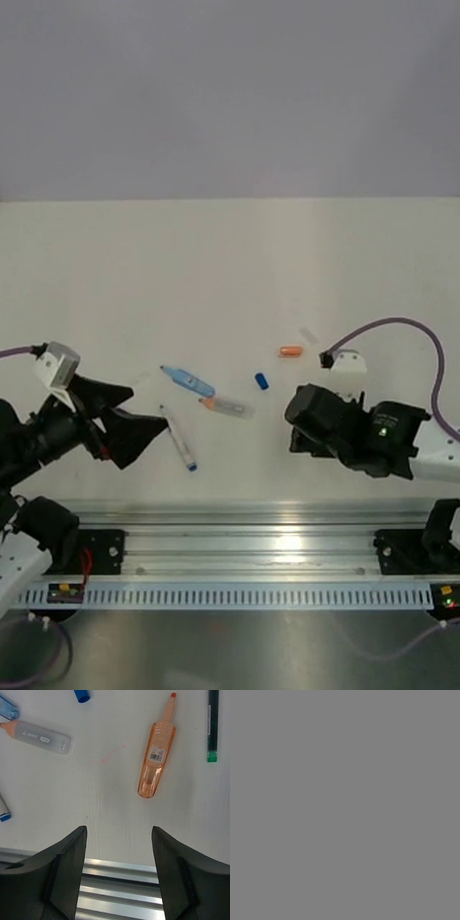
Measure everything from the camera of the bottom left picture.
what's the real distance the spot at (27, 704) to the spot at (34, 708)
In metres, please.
0.012
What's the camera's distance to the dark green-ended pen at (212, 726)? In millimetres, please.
193
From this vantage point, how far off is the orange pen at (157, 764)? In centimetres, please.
20.8
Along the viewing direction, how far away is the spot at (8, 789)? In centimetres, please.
27.6
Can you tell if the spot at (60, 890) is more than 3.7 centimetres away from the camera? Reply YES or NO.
YES
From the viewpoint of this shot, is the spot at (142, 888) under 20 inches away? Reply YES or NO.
YES
